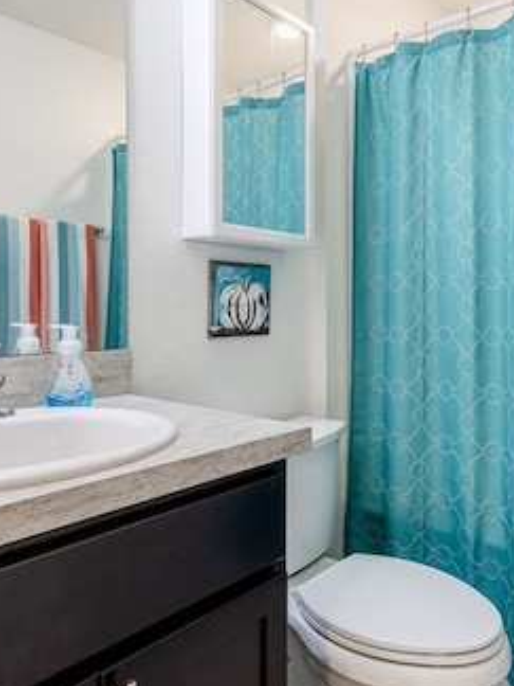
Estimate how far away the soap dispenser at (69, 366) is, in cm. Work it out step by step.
Edge pixels: (69, 324), (69, 406)
Physical size ≈ 15.1 cm
Size in pixels = 406 - 324 = 82 px
Focal length ≈ 550 px
Depth = focal length × physical size / size in pixels = 550 × 15.1 / 82 = 101.3 cm
